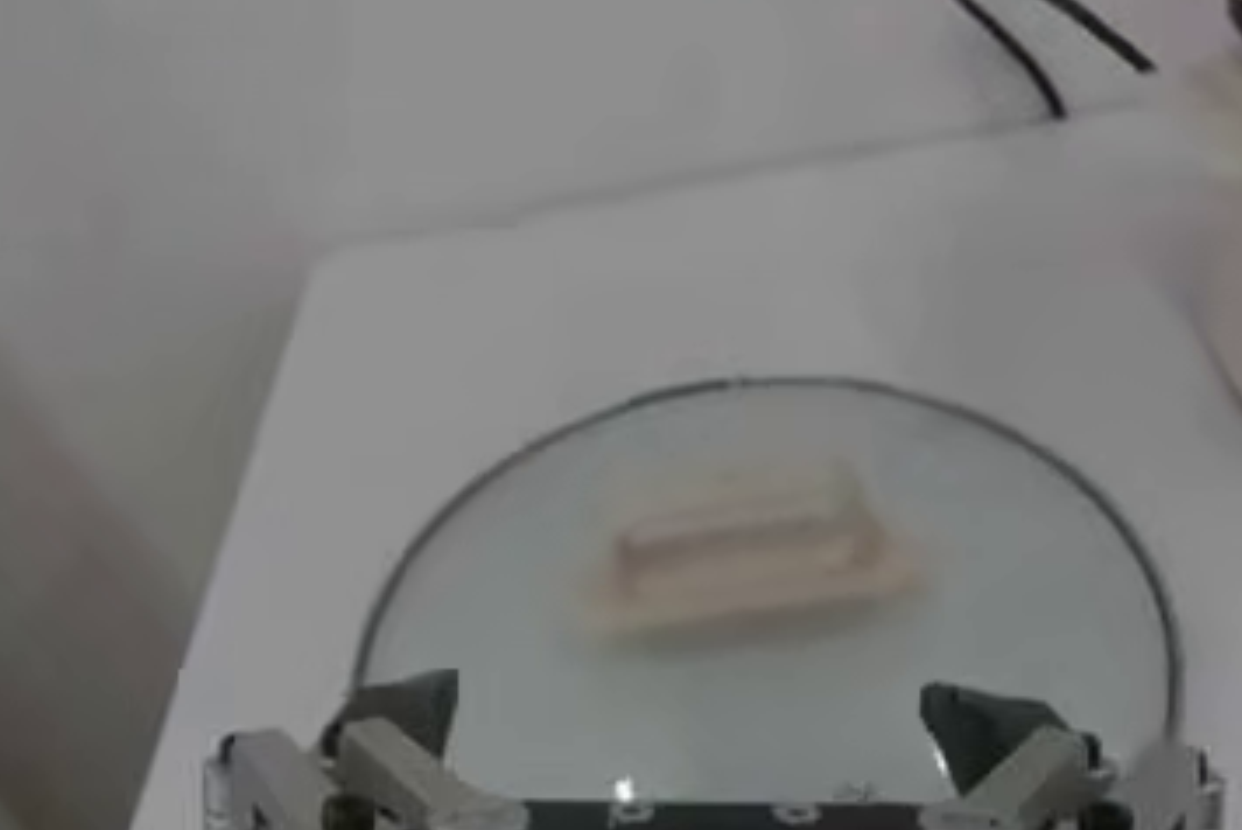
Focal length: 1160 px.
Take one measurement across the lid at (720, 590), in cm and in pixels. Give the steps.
Physical size ~ 28.3 cm
Endpoints: (386, 590), (1159, 590)
Size in pixels = 1159 - 386 = 773 px
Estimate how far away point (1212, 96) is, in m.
0.400
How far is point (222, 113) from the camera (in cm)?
64.1
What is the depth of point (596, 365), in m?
0.553
